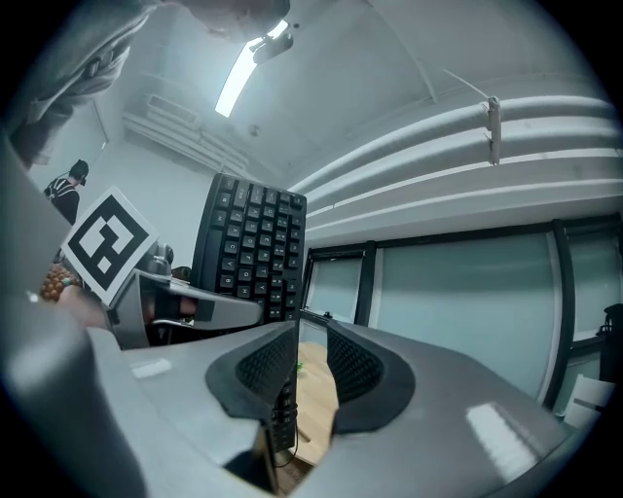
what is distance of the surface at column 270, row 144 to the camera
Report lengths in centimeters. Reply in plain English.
Relative to the camera, the surface at column 270, row 144 sits at a depth of 187 cm.
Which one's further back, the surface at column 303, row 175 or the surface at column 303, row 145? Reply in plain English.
Of the surface at column 303, row 175 and the surface at column 303, row 145, the camera is farther from the surface at column 303, row 175.
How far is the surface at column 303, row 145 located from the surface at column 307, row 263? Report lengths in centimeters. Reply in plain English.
The straight-line distance between the surface at column 303, row 145 and the surface at column 307, row 263 is 170 cm.
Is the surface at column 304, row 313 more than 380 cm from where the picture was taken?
no
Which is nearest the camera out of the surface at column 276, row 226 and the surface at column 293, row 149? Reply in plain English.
Measured from the camera, the closer of the surface at column 276, row 226 and the surface at column 293, row 149 is the surface at column 276, row 226.
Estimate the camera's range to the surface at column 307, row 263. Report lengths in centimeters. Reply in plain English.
Relative to the camera, the surface at column 307, row 263 sits at a depth of 202 cm.
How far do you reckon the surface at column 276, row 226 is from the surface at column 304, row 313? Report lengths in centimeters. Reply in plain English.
Going straight from the surface at column 276, row 226 to the surface at column 304, row 313 covers 181 cm.
